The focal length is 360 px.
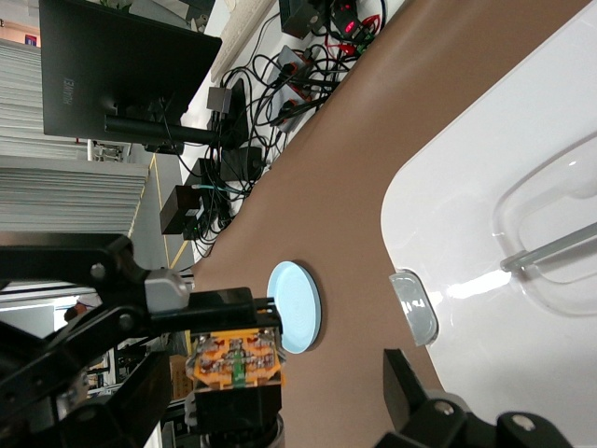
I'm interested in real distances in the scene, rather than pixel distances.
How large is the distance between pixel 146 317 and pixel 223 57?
1040 mm

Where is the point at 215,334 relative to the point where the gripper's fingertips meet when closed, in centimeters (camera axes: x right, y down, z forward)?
(-2.8, -1.0, 0.1)

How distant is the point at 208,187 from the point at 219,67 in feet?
1.185

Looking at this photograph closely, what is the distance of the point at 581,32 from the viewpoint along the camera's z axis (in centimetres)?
21.9

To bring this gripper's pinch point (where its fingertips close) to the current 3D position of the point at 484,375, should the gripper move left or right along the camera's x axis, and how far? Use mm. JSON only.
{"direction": "right", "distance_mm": 145}

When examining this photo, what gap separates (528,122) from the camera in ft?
0.794

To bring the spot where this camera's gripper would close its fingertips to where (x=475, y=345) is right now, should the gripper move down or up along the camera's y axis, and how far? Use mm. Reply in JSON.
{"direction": "down", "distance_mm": 30}

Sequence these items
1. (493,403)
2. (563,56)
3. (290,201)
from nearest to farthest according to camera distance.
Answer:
(563,56), (493,403), (290,201)

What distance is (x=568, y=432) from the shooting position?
0.220 m

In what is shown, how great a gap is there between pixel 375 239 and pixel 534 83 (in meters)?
0.340

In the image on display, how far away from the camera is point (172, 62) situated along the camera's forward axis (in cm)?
78.3

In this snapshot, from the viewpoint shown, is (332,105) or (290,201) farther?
(290,201)

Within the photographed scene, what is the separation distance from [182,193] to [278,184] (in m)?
0.434

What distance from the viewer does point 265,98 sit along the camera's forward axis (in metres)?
0.813

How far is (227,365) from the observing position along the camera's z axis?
160 mm

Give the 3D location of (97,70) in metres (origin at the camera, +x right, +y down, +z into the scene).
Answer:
(-0.433, -0.330, 0.762)

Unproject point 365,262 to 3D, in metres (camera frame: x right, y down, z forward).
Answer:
(0.102, 0.059, 0.574)

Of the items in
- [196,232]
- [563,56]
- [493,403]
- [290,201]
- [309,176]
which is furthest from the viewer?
[196,232]

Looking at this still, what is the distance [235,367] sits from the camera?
160 mm

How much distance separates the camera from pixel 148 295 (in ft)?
0.504

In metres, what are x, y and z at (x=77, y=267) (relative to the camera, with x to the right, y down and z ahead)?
(-0.088, 0.017, 0.141)

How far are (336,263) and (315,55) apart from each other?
0.400 m

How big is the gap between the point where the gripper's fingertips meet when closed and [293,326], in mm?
577

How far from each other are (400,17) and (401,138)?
17.9 cm

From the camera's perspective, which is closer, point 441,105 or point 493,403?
point 493,403

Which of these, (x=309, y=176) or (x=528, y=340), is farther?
(x=309, y=176)

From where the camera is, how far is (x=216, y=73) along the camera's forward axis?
1.086 metres
